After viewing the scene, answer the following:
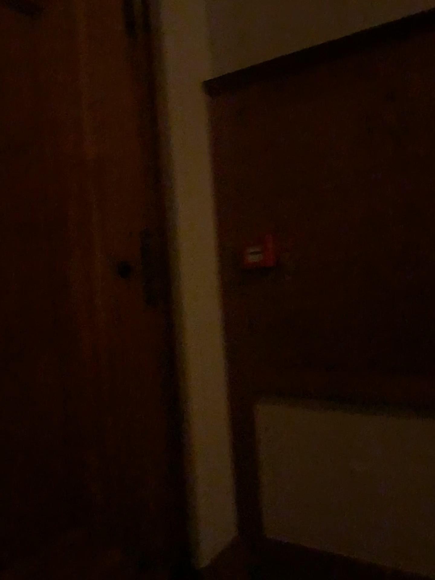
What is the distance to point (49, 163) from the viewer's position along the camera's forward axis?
1557 millimetres

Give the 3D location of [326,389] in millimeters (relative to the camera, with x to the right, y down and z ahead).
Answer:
(441, 426, 1936)

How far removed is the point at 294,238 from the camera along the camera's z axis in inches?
77.4

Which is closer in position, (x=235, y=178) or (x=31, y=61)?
(x=31, y=61)

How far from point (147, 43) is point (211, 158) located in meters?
0.53

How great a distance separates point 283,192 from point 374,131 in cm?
41

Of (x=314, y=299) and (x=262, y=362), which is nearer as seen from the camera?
(x=314, y=299)

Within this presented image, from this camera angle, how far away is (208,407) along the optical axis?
7.05 ft

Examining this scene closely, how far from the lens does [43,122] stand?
1540 millimetres

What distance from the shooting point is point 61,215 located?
62.7 inches

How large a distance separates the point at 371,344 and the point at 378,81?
3.19 feet

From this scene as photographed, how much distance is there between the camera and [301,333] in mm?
1973

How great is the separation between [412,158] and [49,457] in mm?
1586

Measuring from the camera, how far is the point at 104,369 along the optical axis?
1724 millimetres

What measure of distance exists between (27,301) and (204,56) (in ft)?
4.54

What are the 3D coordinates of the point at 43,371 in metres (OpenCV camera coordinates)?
(-0.54, 0.28, 1.51)

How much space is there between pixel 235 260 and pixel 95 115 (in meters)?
0.81

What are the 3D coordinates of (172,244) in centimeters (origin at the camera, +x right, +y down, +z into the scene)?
(-18, -16, 198)

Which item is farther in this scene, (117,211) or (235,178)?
(235,178)

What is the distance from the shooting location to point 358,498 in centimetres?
192

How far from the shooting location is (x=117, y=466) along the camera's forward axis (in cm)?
175

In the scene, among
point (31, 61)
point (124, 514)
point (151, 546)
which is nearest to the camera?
point (31, 61)

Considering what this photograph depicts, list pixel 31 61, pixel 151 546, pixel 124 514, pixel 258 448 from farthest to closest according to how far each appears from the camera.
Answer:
1. pixel 258 448
2. pixel 151 546
3. pixel 124 514
4. pixel 31 61
